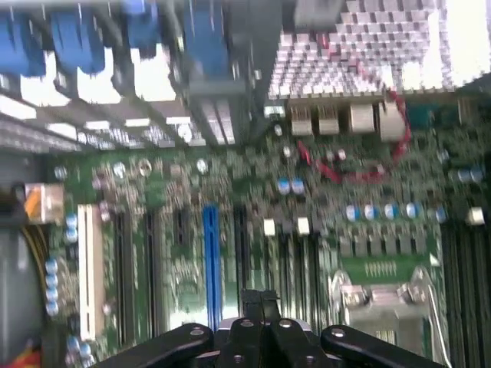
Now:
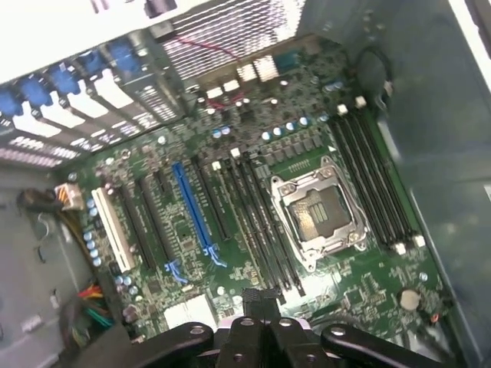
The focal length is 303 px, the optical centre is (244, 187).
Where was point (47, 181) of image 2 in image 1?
[22, 169]
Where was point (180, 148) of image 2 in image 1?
[224, 186]
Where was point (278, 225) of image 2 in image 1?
hidden
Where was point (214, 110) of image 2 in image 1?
[290, 151]
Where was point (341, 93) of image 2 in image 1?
[471, 188]
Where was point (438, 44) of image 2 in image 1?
out of view
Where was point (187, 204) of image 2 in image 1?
[207, 268]
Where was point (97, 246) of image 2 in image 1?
[60, 283]
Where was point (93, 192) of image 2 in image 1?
[80, 207]
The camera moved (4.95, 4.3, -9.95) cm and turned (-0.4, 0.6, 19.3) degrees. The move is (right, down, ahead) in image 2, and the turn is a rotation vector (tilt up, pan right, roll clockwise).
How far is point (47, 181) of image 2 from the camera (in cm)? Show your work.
In image 1: (22, 169)
Lens distortion: small
Corrected for the turn = (22, 169) rotated by (0.4, -0.6, -19.3) degrees = (23, 242)
Shift in y = 242 - 181 = 61 px
Pixels from centre = 242 - 187 = 55 px
Depth = (focal length × move down - pixels from centre × move ahead) / shift = (303 × 4.3 - 55 × (-9.95)) / 61 = (1302.9 - (-547.25)) / 61 = 1850.15 / 61 = 30.3 cm
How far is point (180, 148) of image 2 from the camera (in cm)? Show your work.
In image 1: (224, 186)
Lens distortion: small
Corrected for the turn = (224, 186) rotated by (0.4, -0.6, -19.3) degrees = (221, 191)
Shift in y = 191 - 148 = 43 px
Pixels from centre = 191 - 187 = 4 px
Depth = (focal length × move down - pixels from centre × move ahead) / shift = (303 × 4.3 - 4 × (-9.95)) / 43 = (1302.9 - (-39.8)) / 43 = 1342.7 / 43 = 31.2 cm
